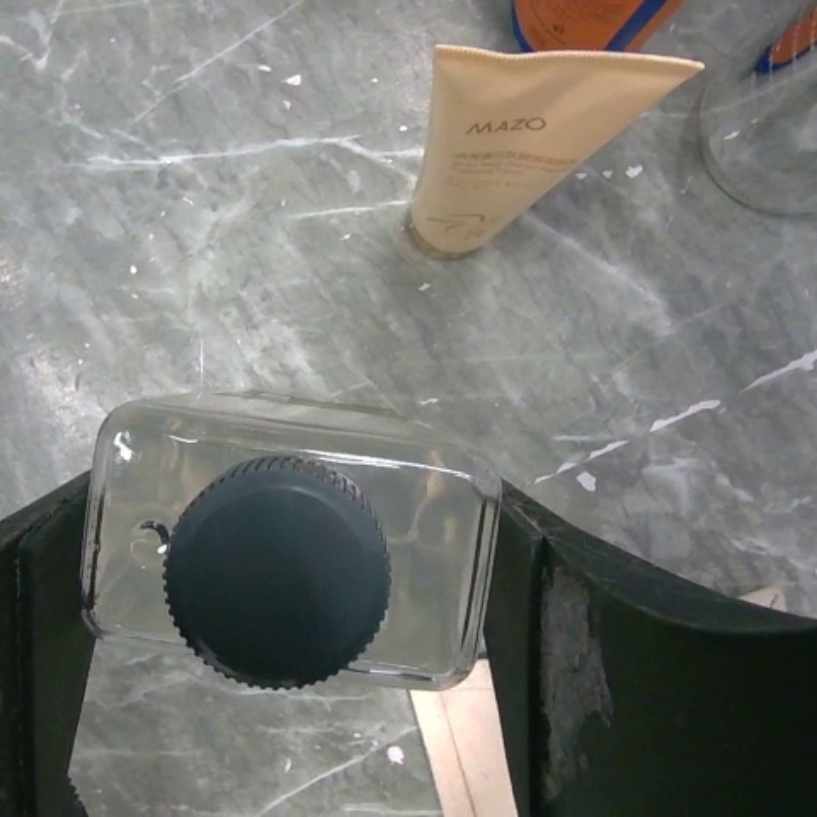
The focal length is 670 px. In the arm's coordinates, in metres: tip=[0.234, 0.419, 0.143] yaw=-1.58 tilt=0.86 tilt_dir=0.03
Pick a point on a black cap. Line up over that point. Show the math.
Black cap: at (276, 562)
Where the gripper would land: (307, 479)
Offset right in the image ≈ 0.000 m
Offset up in the image ≈ -0.003 m
Image right, in the arm's axes = (cos(yaw), sin(yaw)) = (cos(-1.58), sin(-1.58)) = (-0.009, -1.000)
Image up, in the arm's axes = (-sin(yaw), cos(yaw)) = (1.000, -0.009)
Move = offset right · image right + offset up · image up = 0.000 · (-0.009, -1.000) + (-0.003) · (1.000, -0.009) = (-0.003, 0.000) m
Target = tip + move = (0.234, 0.419) + (-0.003, 0.000) = (0.231, 0.419) m
Length of the move = √((-0.003)² + 0.000²) = 0.003 m
Lined up before the move (within 0.02 m)? 0.003 < 0.02, so yes
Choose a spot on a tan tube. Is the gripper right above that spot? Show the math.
Tan tube: at (514, 118)
Where the gripper would land: (307, 479)
Offset right in the image ≈ 0.047 m
Offset up in the image ≈ 0.082 m
Image right, in the arm's axes = (cos(yaw), sin(yaw)) = (cos(-1.58), sin(-1.58)) = (-0.009, -1.000)
Image up, in the arm's axes = (-sin(yaw), cos(yaw)) = (1.000, -0.009)
Move = offset right · image right + offset up · image up = 0.047 · (-0.009, -1.000) + 0.082 · (1.000, -0.009) = (0.082, -0.048) m
Target = tip + move = (0.234, 0.419) + (0.082, -0.048) = (0.316, 0.371) m
Length of the move = √(0.082² + (-0.048)²) = 0.095 m
Lined up (within 0.02 m)? 0.095 ≥ 0.02, so no
